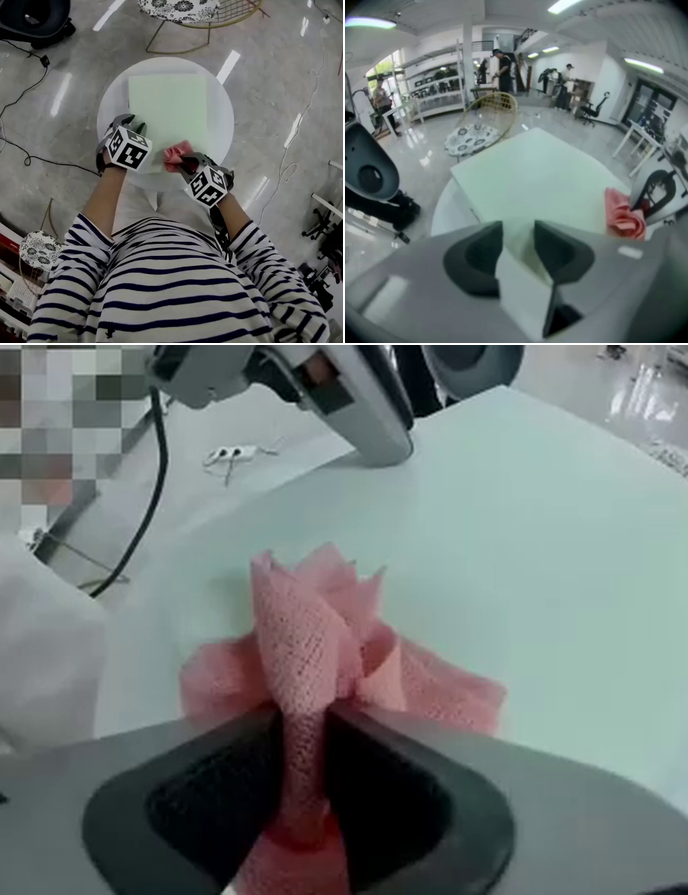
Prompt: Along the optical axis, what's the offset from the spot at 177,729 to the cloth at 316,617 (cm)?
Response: 2.8

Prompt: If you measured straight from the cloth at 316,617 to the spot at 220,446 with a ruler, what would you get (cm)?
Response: 186.5

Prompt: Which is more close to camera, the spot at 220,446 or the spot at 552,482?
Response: spot at 552,482

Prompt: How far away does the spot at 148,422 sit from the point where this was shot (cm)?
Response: 187.0

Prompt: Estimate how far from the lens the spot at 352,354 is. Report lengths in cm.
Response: 12.2

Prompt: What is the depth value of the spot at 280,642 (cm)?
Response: 10.8

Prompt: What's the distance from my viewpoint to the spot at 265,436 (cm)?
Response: 154.0

